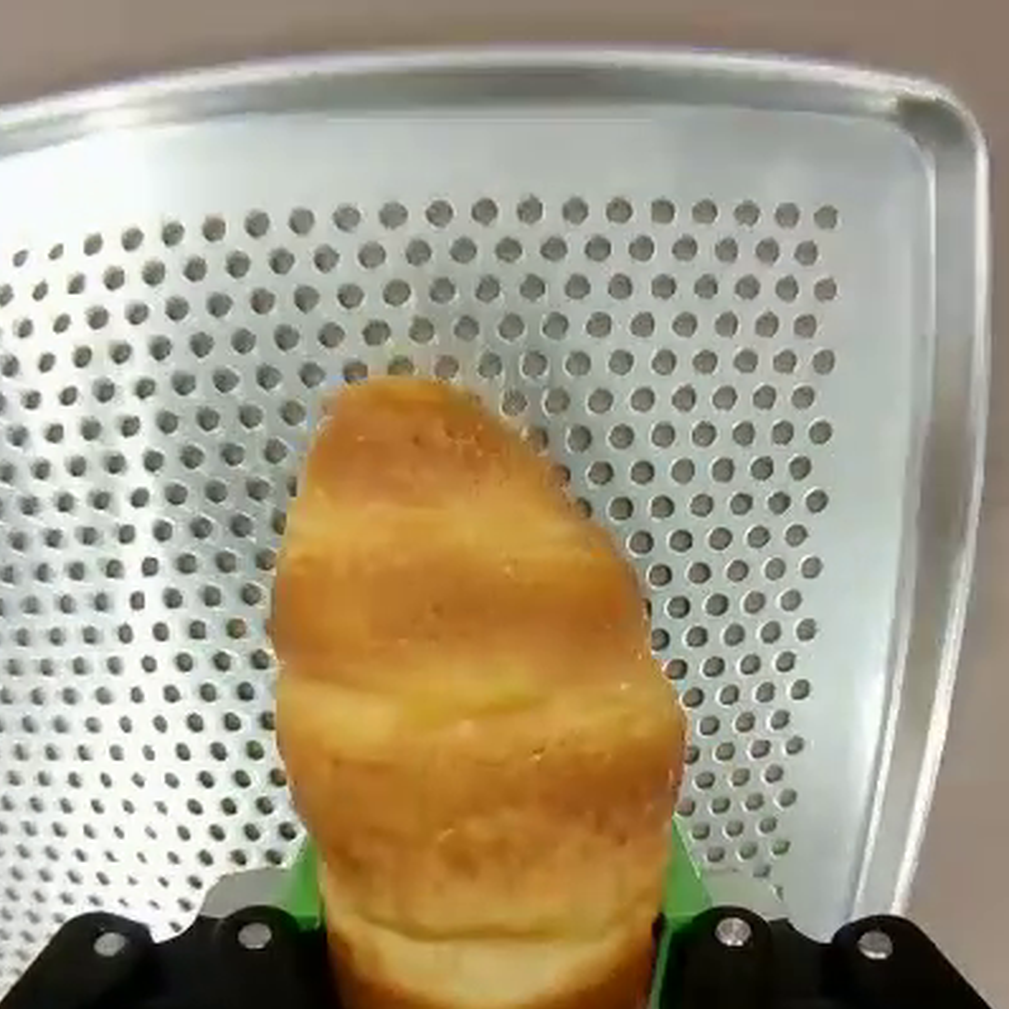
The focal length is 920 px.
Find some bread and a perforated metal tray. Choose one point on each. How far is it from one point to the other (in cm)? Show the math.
Bread: at (480, 716), depth: about 9.7 cm
Perforated metal tray: at (13, 361), depth: about 16.3 cm
Gap in the image plane: about 10.9 cm
Depth gap = 16.3 - 9.7 = 6.6 cm
Straight-line distance = sqrt(gap in the image plane^2 + depth gap^2) = sqrt(10.9^2 + 6.6^2) = 12.7 cm
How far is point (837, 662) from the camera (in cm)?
18.9
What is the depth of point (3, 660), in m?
0.180
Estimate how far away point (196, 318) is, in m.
0.160
